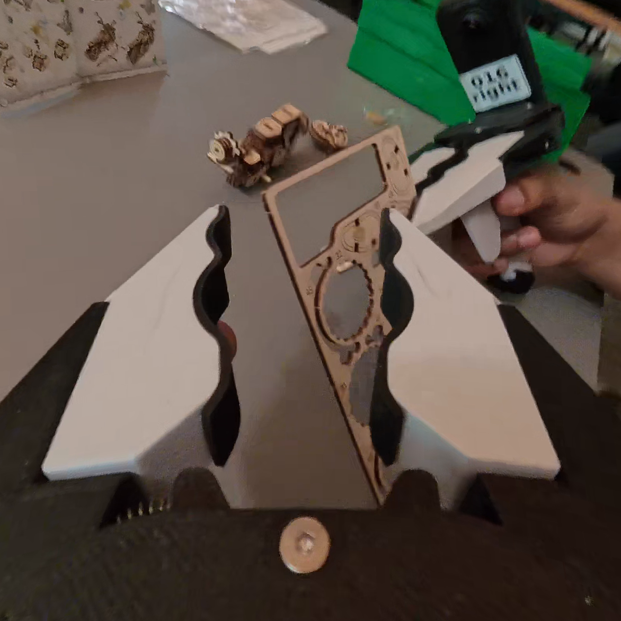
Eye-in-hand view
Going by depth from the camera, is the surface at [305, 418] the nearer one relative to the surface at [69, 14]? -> Yes
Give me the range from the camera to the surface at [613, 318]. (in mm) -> 1780mm
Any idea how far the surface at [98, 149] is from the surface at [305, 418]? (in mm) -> 235mm
